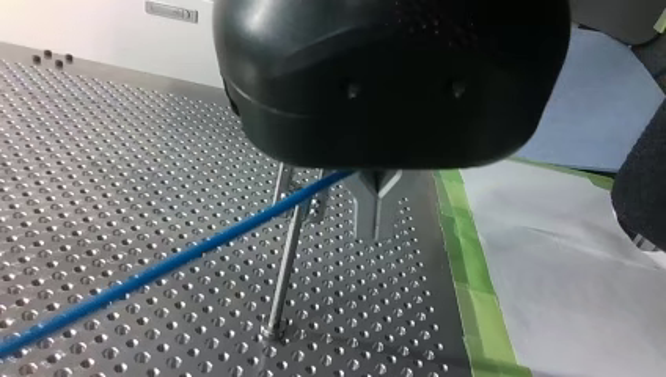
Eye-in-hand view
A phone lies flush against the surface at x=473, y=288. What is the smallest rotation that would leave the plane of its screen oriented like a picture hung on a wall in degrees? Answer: 90°
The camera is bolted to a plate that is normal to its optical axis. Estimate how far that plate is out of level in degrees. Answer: 60°
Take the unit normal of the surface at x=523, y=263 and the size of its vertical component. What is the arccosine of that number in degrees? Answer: 3°
